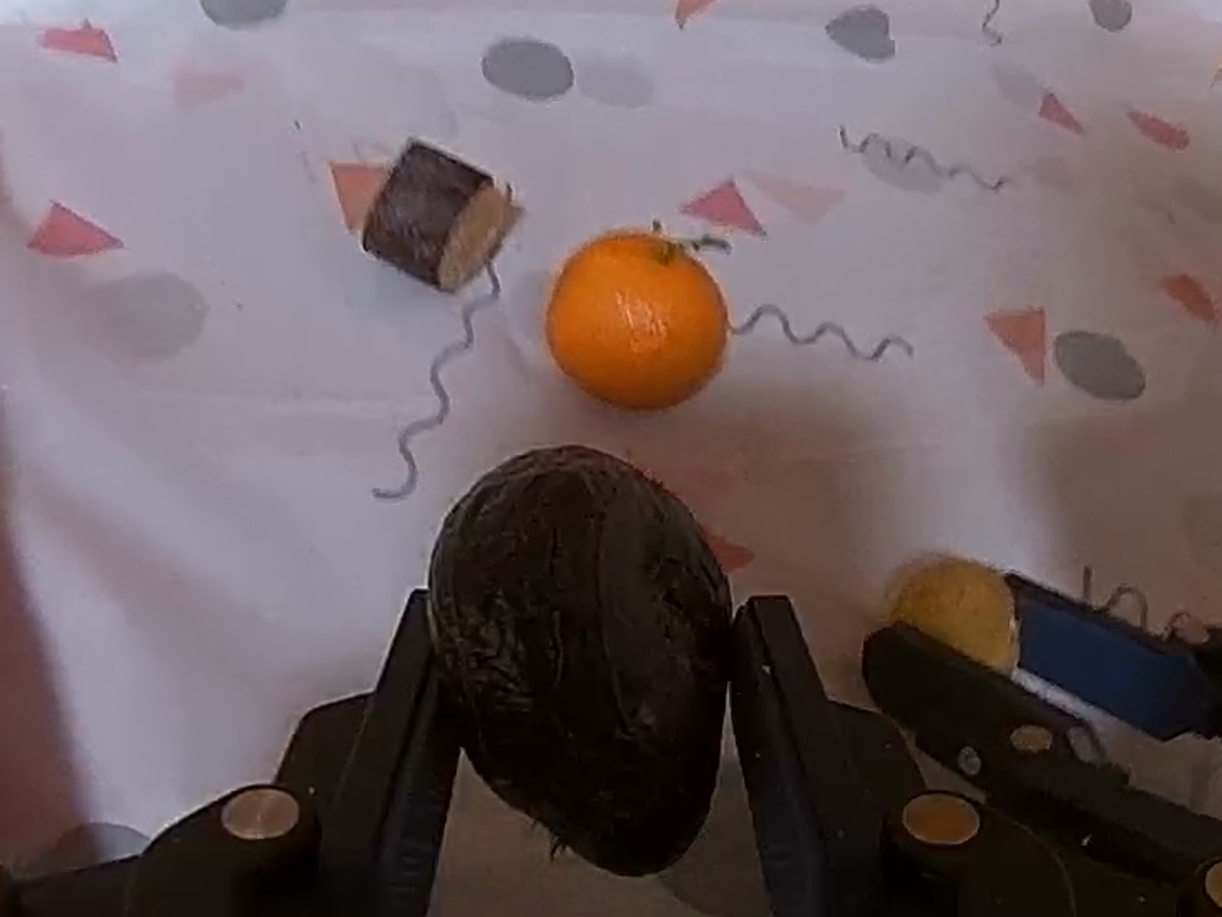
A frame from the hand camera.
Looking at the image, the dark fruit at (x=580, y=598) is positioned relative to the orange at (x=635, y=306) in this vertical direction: down.
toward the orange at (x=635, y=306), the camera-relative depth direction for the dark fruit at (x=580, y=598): farther
